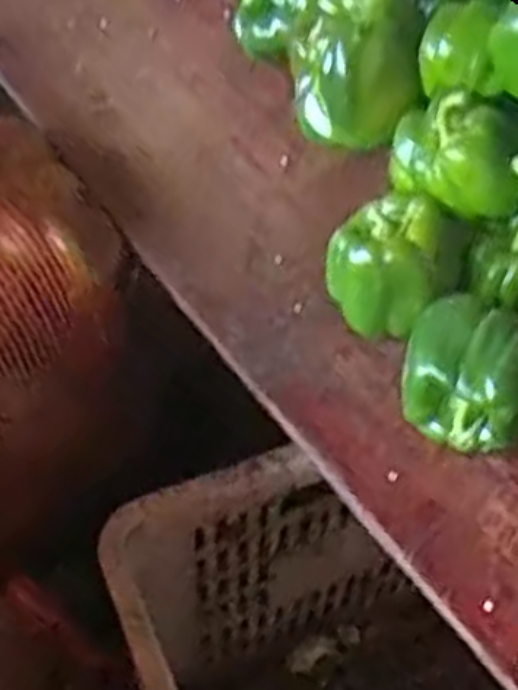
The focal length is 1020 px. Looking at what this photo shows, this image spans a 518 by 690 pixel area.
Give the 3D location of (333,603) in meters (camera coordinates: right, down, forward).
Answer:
(0.064, 0.221, 0.848)

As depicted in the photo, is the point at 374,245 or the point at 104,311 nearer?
the point at 374,245

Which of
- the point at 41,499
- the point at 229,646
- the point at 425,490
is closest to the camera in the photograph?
the point at 425,490

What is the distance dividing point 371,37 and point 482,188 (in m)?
0.136

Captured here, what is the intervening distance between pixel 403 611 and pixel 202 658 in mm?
188

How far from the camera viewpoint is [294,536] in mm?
733

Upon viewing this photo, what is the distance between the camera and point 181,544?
0.666 meters

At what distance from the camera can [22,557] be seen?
0.660 metres

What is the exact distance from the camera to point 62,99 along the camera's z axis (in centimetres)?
79.0

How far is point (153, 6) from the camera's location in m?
0.878

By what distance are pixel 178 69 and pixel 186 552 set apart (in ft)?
1.252

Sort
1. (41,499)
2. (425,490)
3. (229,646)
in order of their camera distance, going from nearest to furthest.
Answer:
(425,490) < (41,499) < (229,646)

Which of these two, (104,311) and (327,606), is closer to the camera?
(104,311)

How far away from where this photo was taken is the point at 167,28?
2.837 ft

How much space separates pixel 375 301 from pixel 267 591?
0.278 metres

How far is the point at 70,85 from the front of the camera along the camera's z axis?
802 millimetres

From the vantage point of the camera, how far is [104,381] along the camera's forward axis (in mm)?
694

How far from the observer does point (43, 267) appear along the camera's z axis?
676 millimetres

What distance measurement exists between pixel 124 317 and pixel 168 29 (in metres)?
0.284

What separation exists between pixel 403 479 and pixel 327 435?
2.07 inches

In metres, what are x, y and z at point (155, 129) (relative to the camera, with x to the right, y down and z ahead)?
(-0.075, -0.155, 0.775)

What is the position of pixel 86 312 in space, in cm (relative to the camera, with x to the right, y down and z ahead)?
(-11.4, -2.0, 68.6)
